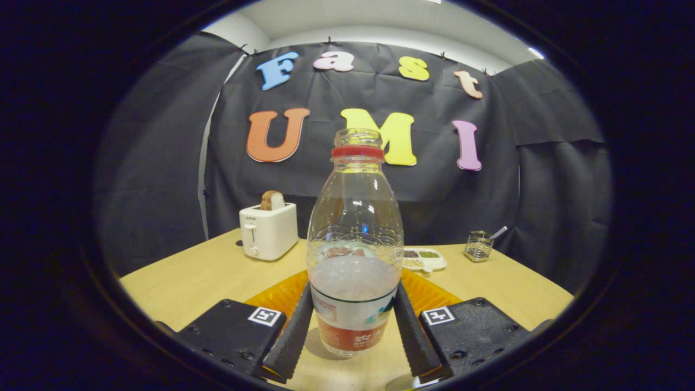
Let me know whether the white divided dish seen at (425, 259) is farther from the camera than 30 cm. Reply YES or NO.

YES.

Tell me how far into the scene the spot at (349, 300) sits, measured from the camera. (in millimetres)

89 mm.

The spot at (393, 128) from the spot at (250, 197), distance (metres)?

0.725 m.

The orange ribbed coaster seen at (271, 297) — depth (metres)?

0.091 m.

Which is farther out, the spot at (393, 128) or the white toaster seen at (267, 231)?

The spot at (393, 128).

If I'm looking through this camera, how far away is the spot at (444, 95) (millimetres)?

688 mm.

